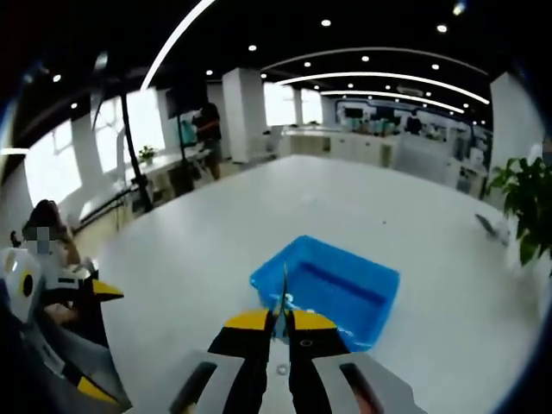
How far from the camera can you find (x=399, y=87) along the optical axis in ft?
9.792

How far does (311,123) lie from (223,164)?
2.716 metres

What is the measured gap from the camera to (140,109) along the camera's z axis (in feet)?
8.262

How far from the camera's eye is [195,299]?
253mm

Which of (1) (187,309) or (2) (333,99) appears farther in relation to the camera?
(2) (333,99)

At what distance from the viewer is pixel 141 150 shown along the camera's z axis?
6.975 feet

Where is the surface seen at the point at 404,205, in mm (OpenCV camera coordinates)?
(388, -44, 465)

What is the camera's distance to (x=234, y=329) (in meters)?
0.072

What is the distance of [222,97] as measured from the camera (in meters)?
3.599

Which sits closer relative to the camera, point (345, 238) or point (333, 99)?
point (345, 238)

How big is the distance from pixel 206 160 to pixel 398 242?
229.0 cm

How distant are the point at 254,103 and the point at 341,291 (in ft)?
13.683

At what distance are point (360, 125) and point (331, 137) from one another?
2.650 meters

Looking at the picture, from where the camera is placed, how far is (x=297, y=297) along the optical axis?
0.819 feet

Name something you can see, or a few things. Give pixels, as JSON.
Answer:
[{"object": "tweezers", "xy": [284, 289]}]

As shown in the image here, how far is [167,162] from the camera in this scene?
1.820 meters

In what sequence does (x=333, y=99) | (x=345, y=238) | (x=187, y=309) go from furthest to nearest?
1. (x=333, y=99)
2. (x=345, y=238)
3. (x=187, y=309)

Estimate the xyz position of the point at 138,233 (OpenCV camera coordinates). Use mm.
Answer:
(-432, 41, 444)
